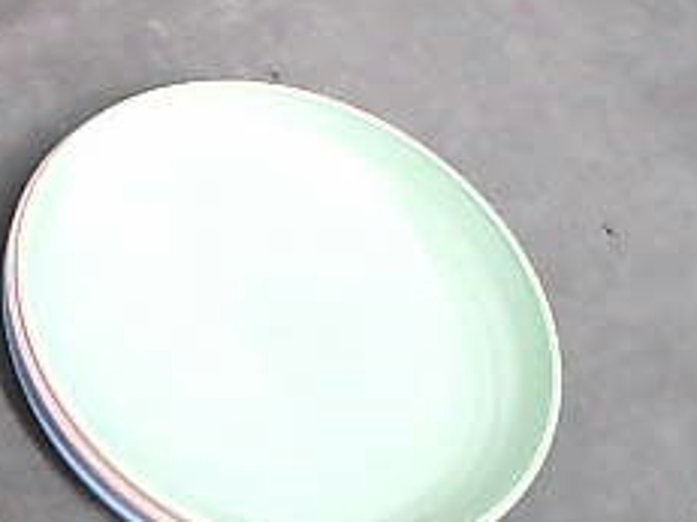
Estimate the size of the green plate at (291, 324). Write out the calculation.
True size ~ 20.8 cm
Opposite edges: (52, 152), (520, 493)
Size in pixels = sqrt((520 - 52)**2 + (493 - 152)**2) = 579 px
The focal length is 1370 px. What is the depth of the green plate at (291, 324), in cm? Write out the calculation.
Depth = focal length * true size / size in pixels = 1370 * 20.8 / 579 = 49.2 cm
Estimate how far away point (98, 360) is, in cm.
48.0
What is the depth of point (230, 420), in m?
0.485
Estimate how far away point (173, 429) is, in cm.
47.5
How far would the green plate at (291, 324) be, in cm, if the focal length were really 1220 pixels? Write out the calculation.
Depth = focal length * true size / size in pixels = 1220 * 20.8 / 579 = 43.8 cm
